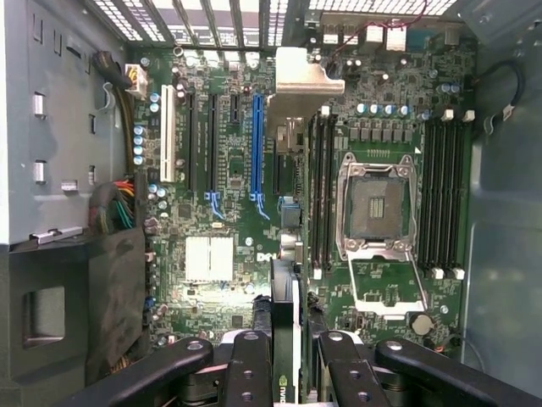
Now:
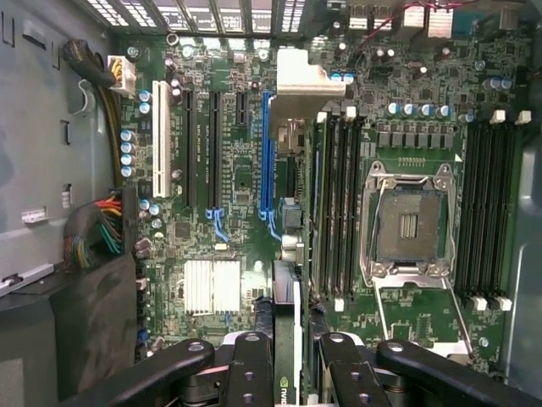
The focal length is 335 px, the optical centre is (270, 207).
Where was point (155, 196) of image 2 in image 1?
[162, 180]
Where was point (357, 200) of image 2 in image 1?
[333, 185]
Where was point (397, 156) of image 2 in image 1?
[366, 148]
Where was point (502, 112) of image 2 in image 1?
[451, 111]
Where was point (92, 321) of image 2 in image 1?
[112, 273]
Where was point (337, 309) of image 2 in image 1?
[316, 277]
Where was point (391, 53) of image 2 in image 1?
[358, 63]
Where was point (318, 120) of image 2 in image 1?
hidden
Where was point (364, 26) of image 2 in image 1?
[335, 41]
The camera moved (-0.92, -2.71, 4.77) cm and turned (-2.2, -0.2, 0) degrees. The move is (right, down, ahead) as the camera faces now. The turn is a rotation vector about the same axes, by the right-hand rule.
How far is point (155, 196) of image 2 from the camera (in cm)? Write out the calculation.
Match in image 1: (162, 180)
Lens distortion: small
Without the rotation = (162, 180) rotated by (2.2, 0.2, 0) degrees = (163, 167)
Shift in y = 167 - 196 = -29 px
Pixels from centre = 167 - 207 = -40 px
Depth = (focal length * move down - pixels from centre * move ahead) / shift = (335 * (-2.71) - (-40) * 4.77) / (-29) = (-907.85 - (-190.8)) / (-29) = -717.05 / (-29) = 24.7 cm
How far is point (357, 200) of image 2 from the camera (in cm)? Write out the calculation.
Match in image 1: (333, 185)
Lens distortion: small
Without the rotation = (333, 185) rotated by (2.2, 0.2, 0) degrees = (334, 172)
Shift in y = 172 - 200 = -28 px
Pixels from centre = 172 - 207 = -35 px
Depth = (focal length * move down - pixels from centre * move ahead) / shift = (335 * (-2.71) - (-35) * 4.77) / (-28) = (-907.85 - (-166.95)) / (-28) = -740.9 / (-28) = 26.5 cm
